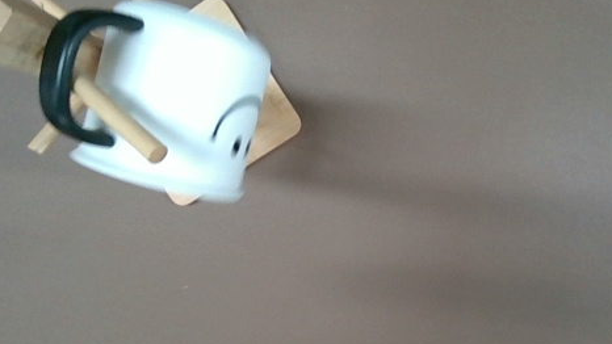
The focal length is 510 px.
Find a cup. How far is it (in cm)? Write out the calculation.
Pixel: (179, 70)
Edges: (42, 69), (256, 118)
Size in the image = sqrt((256 - 42)**2 + (118 - 69)**2) = 220 px
Physical size ~ 10.3 cm
Distance = focal length * physical size / size in the image = 510 * 10.3 / 220 = 23.9 cm
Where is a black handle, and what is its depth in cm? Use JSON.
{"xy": [68, 33], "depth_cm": 21.6}
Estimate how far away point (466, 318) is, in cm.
57.9
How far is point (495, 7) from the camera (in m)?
0.533
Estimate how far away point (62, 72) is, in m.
0.217
